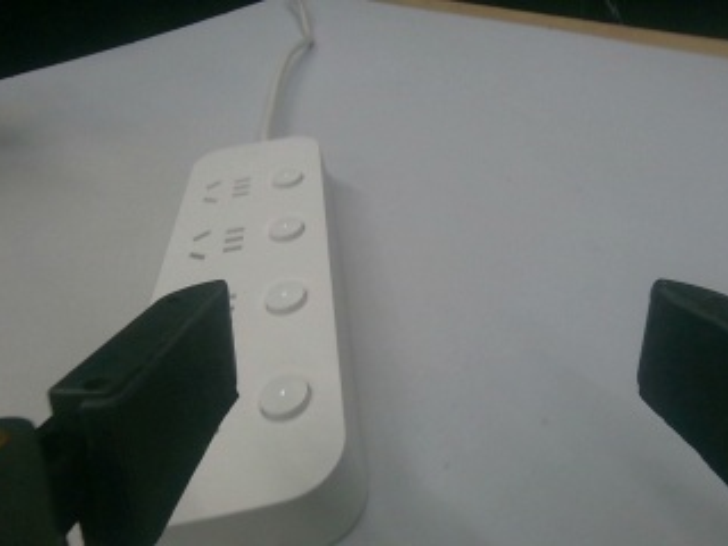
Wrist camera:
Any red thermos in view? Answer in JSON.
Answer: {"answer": false}
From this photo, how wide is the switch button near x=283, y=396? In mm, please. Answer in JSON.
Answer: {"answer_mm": 14}
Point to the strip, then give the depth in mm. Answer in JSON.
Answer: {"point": [255, 331], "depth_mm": 163}
